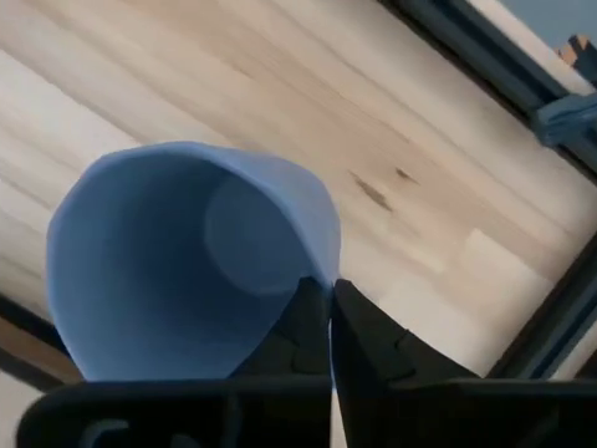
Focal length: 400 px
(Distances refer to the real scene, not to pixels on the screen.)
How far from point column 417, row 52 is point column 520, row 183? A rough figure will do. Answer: 10 centimeters
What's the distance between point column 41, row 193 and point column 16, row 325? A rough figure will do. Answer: 7 centimeters
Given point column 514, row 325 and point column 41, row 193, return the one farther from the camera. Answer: point column 514, row 325
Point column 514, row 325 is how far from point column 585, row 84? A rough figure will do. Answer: 15 centimeters
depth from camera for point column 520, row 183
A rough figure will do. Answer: 24 centimeters
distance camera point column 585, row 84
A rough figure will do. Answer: 23 centimeters
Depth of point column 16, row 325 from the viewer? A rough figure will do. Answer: 21 centimeters
